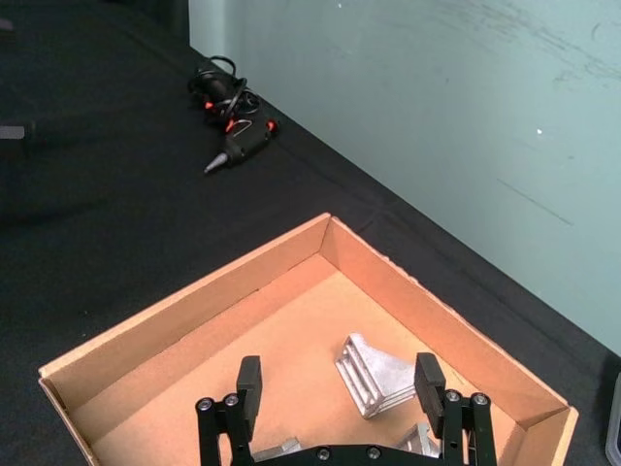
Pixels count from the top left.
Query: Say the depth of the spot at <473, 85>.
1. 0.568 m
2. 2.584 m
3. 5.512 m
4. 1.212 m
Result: 1
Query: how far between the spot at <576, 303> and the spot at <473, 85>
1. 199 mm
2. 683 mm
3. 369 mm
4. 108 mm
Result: 3
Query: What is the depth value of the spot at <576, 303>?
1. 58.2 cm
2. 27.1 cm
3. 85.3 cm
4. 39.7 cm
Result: 1
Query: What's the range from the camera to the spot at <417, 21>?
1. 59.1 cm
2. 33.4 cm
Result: 1
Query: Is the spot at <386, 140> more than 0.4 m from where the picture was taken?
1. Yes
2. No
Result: 1
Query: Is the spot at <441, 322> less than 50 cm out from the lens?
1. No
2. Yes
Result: 2
